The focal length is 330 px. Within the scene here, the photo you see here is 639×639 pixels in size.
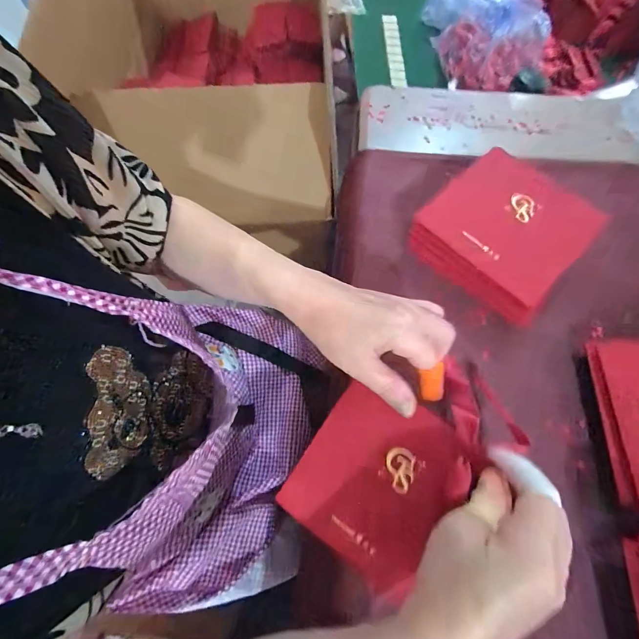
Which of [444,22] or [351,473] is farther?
[444,22]

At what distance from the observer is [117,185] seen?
0.236 metres

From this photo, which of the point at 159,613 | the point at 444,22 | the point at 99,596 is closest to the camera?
the point at 99,596

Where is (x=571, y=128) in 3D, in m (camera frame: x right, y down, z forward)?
(0.327, -0.247, 0.422)

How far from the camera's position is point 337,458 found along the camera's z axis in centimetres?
29.1

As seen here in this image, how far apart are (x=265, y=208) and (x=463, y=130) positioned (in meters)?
0.292

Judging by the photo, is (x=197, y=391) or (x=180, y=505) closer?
(x=180, y=505)

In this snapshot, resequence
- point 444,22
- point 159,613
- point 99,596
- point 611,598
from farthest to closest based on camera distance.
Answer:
point 444,22 → point 159,613 → point 611,598 → point 99,596

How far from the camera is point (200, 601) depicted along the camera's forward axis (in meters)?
0.395

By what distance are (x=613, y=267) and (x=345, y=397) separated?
412 mm

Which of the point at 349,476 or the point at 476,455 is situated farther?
the point at 349,476

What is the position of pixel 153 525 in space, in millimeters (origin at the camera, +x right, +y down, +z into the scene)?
(-127, 157, 248)

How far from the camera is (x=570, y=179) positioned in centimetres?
40.9

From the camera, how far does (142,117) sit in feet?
1.430

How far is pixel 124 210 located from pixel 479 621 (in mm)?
341

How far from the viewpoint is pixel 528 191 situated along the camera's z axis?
34.1 cm

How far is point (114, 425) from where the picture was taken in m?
0.228

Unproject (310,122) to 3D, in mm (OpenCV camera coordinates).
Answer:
(-13, -281, 464)

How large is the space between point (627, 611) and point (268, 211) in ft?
1.847

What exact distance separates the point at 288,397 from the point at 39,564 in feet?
1.145

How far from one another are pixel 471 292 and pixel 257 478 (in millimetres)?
362

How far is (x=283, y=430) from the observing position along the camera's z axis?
487 millimetres

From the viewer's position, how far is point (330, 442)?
0.293 meters
